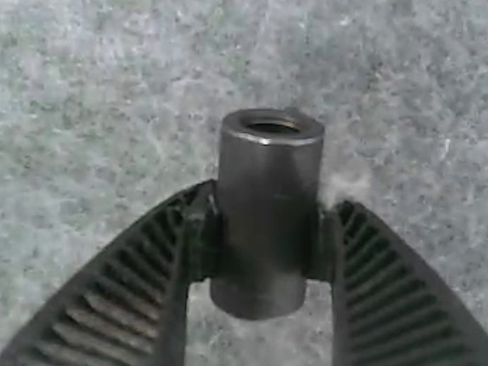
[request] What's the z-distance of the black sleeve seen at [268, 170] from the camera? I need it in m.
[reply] around 0.115 m
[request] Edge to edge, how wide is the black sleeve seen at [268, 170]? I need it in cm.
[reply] around 1.9 cm
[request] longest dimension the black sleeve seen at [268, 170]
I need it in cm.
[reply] around 4.1 cm
